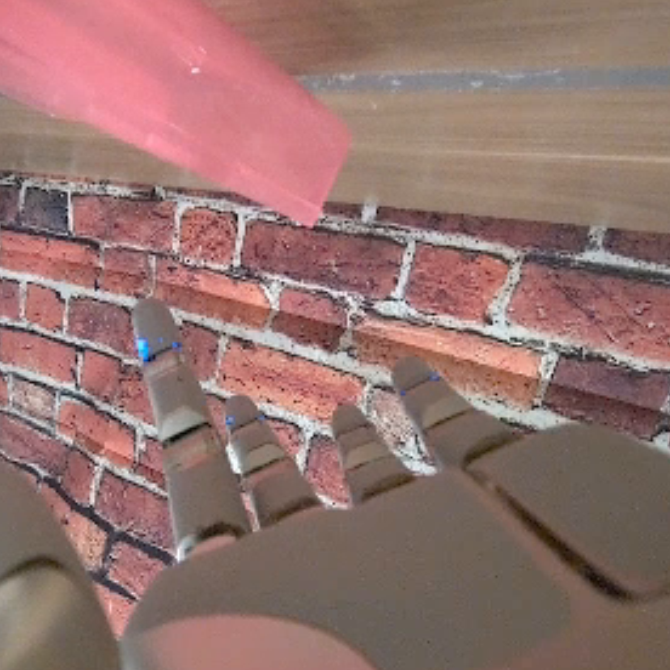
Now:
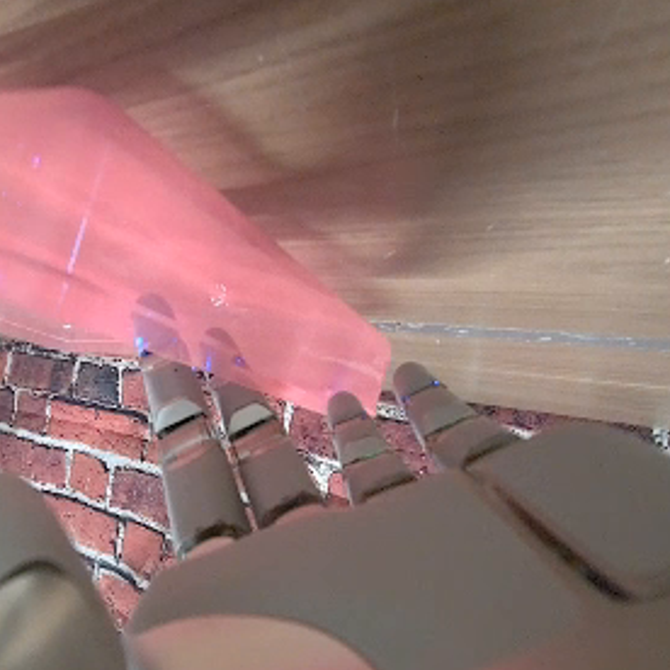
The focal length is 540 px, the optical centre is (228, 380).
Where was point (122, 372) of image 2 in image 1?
[71, 197]
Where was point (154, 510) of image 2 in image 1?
[111, 338]
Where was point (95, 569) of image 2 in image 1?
[57, 399]
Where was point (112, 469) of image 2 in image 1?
[67, 299]
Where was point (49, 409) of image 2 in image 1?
out of view
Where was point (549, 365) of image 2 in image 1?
[486, 134]
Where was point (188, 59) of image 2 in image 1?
out of view
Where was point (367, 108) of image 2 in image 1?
out of view
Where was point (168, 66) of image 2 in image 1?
out of view
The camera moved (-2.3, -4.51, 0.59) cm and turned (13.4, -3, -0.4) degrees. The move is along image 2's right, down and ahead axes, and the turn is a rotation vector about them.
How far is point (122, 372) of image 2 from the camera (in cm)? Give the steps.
In image 1: (71, 197)
Lens distortion: small, but non-square pixels can throw off triangulation
Depth by eye: about 82.4 cm
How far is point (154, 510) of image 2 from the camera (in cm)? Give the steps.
In image 1: (111, 338)
Lens distortion: small, but non-square pixels can throw off triangulation
Depth by eye: about 76.1 cm
